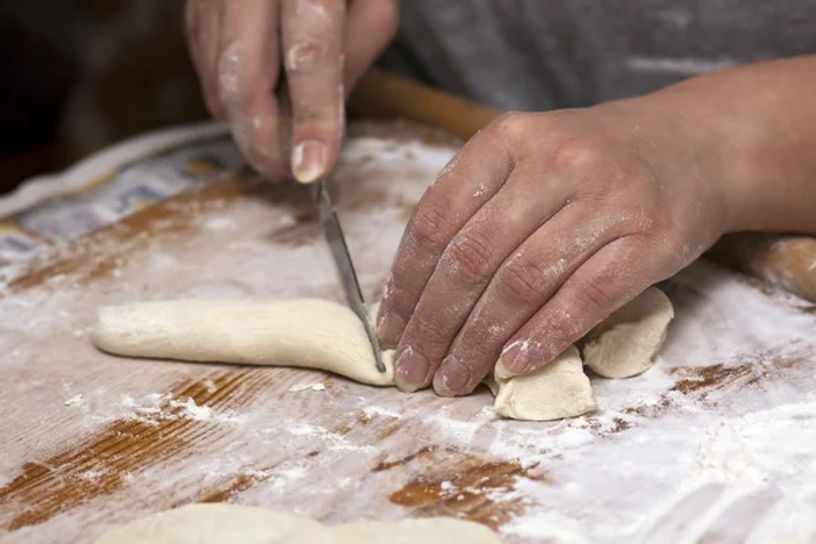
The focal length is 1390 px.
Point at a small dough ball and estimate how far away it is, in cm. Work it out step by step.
Position in the image: (546, 391)
Edge pixels: (494, 404), (588, 382)
Size in pixels = sqrt((588 - 494)**2 + (404 - 382)**2) = 97 px
Actual size ~ 3.9 cm
Depth = focal length * actual size / size in pixels = 1390 * 3.9 / 97 = 55.9 cm
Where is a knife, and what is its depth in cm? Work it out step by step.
Position in the image: (346, 265)
Edge pixels: (317, 181), (384, 373)
Size in pixels = sqrt((384 - 317)**2 + (373 - 181)**2) = 203 px
Actual size ~ 10.0 cm
Depth = focal length * actual size / size in pixels = 1390 * 10.0 / 203 = 68.5 cm
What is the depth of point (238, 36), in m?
0.678
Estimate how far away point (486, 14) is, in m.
0.828
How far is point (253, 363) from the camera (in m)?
0.610
